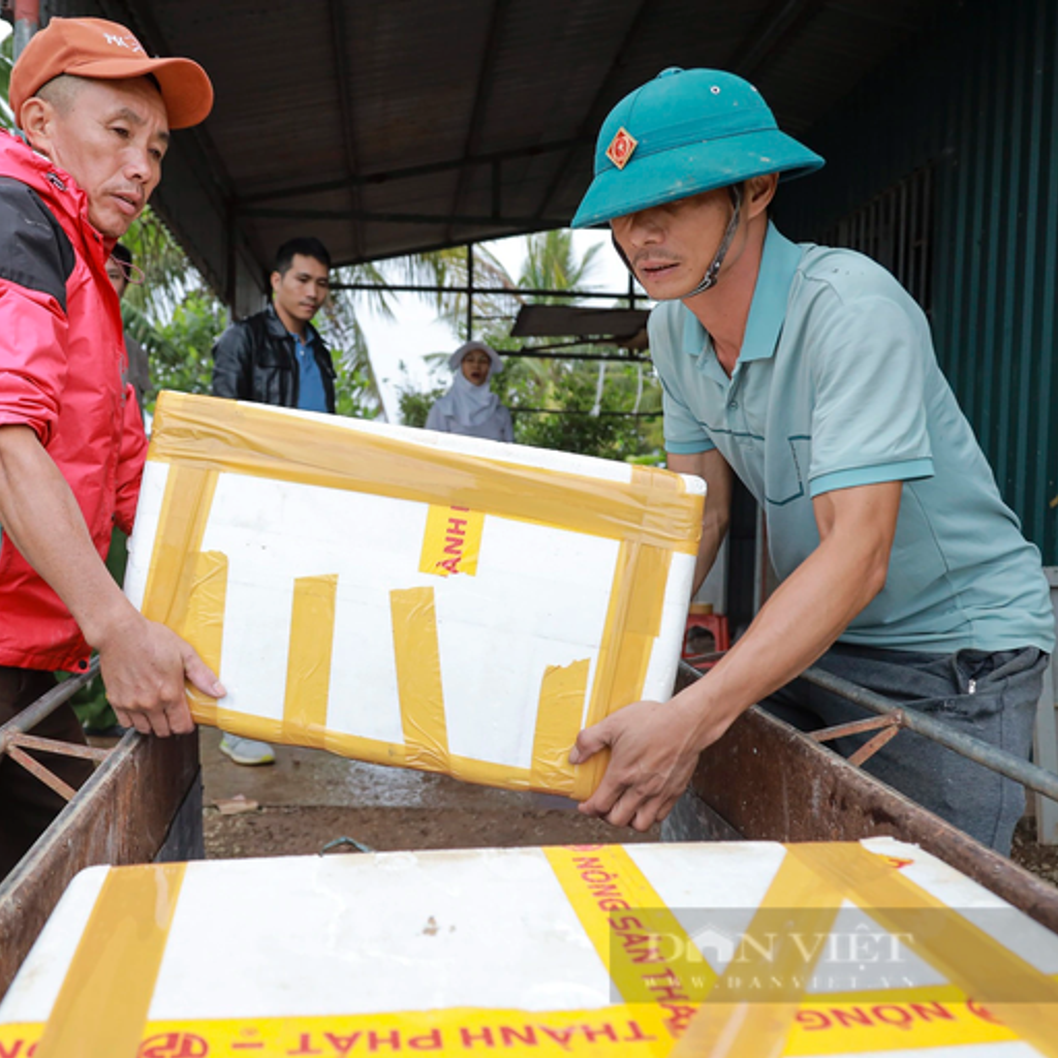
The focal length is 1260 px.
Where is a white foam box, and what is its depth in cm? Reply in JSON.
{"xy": [414, 587], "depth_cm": 130.1}
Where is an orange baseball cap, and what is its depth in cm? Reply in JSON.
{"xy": [108, 65], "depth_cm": 148.5}
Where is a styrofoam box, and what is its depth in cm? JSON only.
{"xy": [385, 556], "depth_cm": 130.8}
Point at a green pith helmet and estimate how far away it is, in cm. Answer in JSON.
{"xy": [687, 143], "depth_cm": 137.7}
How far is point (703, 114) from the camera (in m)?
1.380
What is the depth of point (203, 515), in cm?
133.7
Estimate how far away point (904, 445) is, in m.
1.310
